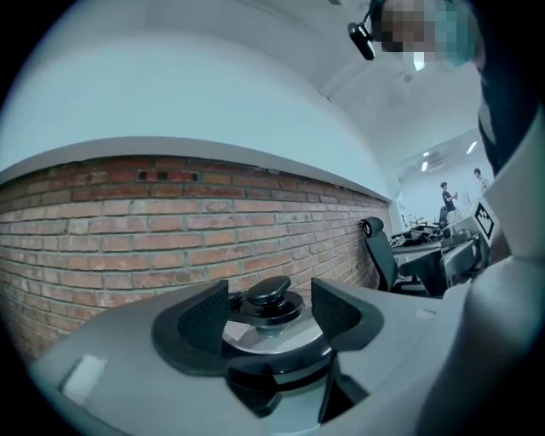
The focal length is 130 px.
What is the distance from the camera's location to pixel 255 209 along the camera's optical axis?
53.0cm

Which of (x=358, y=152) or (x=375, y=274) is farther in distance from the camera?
(x=358, y=152)

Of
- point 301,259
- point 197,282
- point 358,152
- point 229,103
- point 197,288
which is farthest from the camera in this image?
point 358,152

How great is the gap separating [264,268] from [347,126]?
5.911 feet

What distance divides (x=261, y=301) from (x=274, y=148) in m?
0.495

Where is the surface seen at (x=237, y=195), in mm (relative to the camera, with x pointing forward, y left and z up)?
(501, 136, 90)

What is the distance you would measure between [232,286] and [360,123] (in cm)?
333.6

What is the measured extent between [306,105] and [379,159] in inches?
90.62

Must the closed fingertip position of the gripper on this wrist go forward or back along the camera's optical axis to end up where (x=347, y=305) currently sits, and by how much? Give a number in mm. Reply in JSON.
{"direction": "back", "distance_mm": 63}

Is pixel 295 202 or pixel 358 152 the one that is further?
pixel 358 152

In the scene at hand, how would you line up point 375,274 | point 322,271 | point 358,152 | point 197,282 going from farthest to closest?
point 358,152 → point 375,274 → point 322,271 → point 197,282

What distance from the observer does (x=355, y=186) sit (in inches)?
36.40

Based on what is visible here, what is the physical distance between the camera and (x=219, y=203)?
45.7cm

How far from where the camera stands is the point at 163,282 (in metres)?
0.303

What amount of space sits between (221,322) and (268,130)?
0.593 meters

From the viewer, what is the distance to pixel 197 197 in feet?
1.371

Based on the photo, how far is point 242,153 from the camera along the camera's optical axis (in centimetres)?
43.2

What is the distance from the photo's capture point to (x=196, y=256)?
37.6 cm

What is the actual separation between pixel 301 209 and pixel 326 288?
0.623 m

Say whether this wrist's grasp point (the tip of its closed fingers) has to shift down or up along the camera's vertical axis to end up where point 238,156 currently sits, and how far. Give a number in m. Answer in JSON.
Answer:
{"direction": "up", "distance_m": 0.282}

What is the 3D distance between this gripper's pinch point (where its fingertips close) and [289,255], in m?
0.472

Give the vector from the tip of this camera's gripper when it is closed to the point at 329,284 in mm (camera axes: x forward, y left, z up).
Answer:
(-38, -29, 11)

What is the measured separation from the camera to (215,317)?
2.72 inches

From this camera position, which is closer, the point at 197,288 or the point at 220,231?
the point at 197,288

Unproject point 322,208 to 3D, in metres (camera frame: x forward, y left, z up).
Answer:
(0.772, -0.321, 0.060)

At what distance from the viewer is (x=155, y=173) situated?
0.350m

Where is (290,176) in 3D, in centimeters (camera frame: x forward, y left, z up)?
(68.5, -10.8, 22.7)
